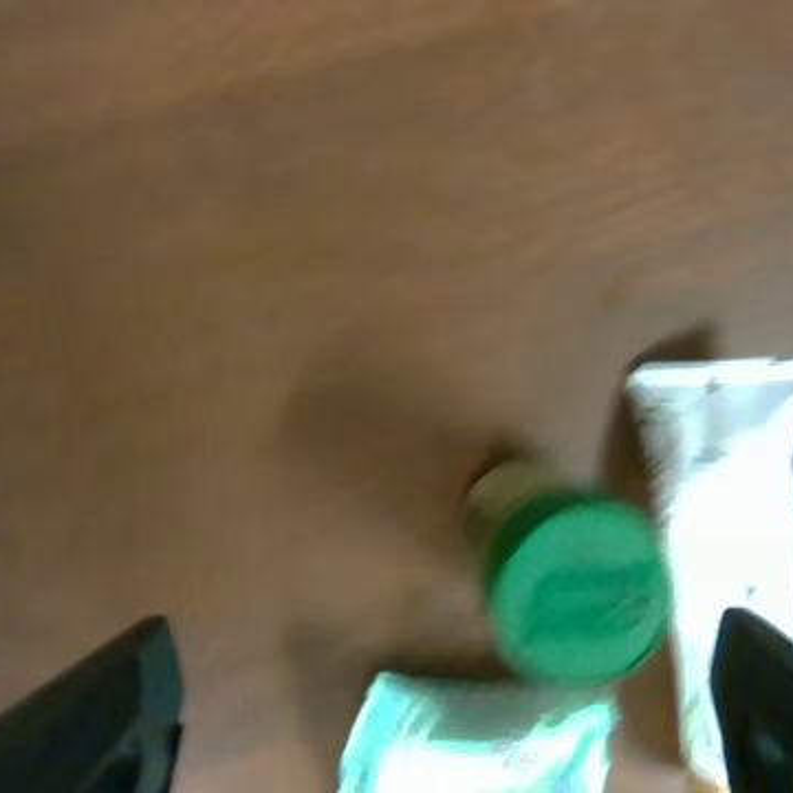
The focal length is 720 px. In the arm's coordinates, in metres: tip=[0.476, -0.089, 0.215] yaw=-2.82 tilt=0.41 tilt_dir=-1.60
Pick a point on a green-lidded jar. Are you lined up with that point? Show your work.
Green-lidded jar: pixel (569, 547)
Spot straight below the gripper: (374, 435)
Error right in the image ≈ 0.063 m
Error up in the image ≈ -0.028 m
Image right, in the arm's axes = (cos(yaw), sin(yaw)) = (cos(-2.82), sin(-2.82)) = (-0.949, -0.316)
Image up, in the arm's axes = (-sin(yaw), cos(yaw)) = (0.316, -0.949)
Move = error right · image right + error up · image up = 0.063 · (-0.949, -0.316) + (-0.028) · (0.316, -0.949) = (-0.069, 0.007) m
Goal = tip + move = (0.476, -0.089) + (-0.069, 0.007) = (0.407, -0.082) m
Distance to move = √((-0.069)² + 0.007²) = 0.069 m
Lined up (within 0.02 m)? 0.069 ≥ 0.02, so no
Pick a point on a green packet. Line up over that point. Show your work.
Green packet: pixel (452, 736)
Spot straight below the gripper: (374, 435)
Error right in the image ≈ 0.031 m
Error up in the image ≈ -0.122 m
Image right, in the arm's axes = (cos(yaw), sin(yaw)) = (cos(-2.82), sin(-2.82)) = (-0.949, -0.316)
Image up, in the arm's axes = (-sin(yaw), cos(yaw)) = (0.316, -0.949)
Move = error right · image right + error up · image up = 0.031 · (-0.949, -0.316) + (-0.122) · (0.316, -0.949) = (-0.068, 0.106) m
Goal = tip + move = (0.476, -0.089) + (-0.068, 0.106) = (0.408, 0.017) m
Distance to move = √((-0.068)² + 0.106²) = 0.126 m
Lined up before the move (within 0.02 m)? 0.126 ≥ 0.02, so no
